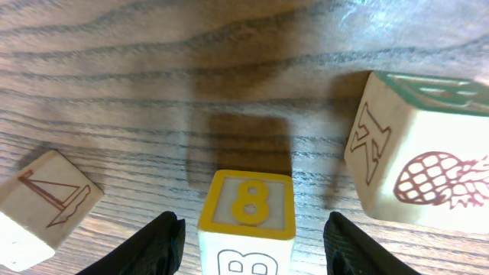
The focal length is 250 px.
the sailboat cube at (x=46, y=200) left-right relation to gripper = left
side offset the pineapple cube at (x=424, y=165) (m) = right by 0.039
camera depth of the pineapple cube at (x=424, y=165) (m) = 0.052
